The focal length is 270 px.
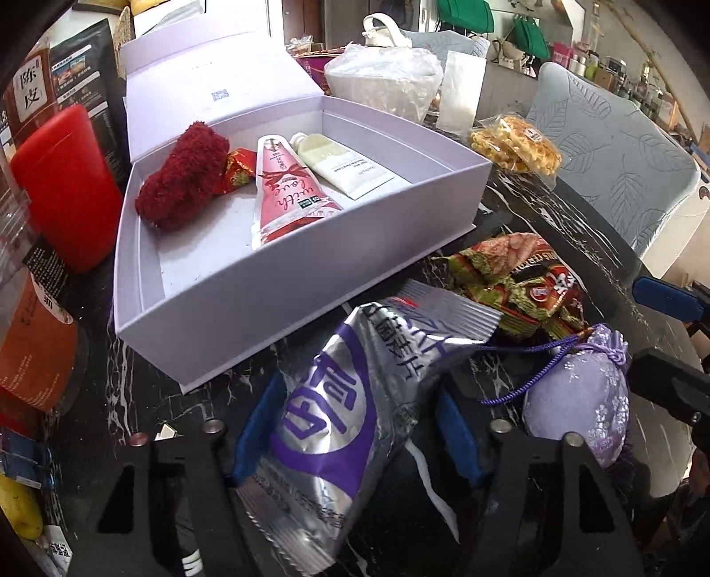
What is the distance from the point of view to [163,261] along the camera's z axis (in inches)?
6.56

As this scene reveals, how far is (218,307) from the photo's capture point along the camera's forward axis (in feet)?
0.324

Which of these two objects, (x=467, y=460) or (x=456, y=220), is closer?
(x=467, y=460)

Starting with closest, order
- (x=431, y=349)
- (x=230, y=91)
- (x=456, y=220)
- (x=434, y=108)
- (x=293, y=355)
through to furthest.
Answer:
(x=431, y=349) < (x=293, y=355) < (x=456, y=220) < (x=230, y=91) < (x=434, y=108)

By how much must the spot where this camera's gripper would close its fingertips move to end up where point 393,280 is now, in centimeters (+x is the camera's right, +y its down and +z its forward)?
(2.4, -4.6, 2.9)

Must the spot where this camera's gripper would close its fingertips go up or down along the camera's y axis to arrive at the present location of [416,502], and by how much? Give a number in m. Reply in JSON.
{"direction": "down", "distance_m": 0.052}

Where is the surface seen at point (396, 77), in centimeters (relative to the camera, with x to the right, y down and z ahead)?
(4.5, -23.4, 21.3)

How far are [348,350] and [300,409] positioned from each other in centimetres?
2.7

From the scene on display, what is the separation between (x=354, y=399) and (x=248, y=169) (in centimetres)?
19.9

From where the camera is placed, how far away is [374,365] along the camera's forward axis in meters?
0.097

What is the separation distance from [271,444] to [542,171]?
0.323 metres

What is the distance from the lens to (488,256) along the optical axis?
125 mm

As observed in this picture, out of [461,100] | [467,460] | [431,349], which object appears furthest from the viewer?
[461,100]

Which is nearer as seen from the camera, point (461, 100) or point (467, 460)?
point (467, 460)

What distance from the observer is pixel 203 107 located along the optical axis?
0.659 feet

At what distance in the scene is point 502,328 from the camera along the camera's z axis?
110mm

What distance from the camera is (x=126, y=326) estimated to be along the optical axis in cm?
7.4

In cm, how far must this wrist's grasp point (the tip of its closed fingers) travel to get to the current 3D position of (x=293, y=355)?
3.1

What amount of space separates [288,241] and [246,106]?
23.0 cm

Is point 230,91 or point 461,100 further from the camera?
point 461,100

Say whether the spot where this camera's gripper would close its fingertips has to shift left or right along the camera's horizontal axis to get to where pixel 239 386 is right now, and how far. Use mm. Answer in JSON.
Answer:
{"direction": "left", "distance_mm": 56}

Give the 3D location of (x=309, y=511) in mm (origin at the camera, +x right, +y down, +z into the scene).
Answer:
(-13, 60, 61)

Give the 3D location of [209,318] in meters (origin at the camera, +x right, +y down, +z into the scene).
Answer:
(-0.058, 0.007, 0.098)

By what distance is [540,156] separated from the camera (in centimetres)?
21.3

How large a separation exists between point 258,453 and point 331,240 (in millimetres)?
87

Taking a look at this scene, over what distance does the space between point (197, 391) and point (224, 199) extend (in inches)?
6.49

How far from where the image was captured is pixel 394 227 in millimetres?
133
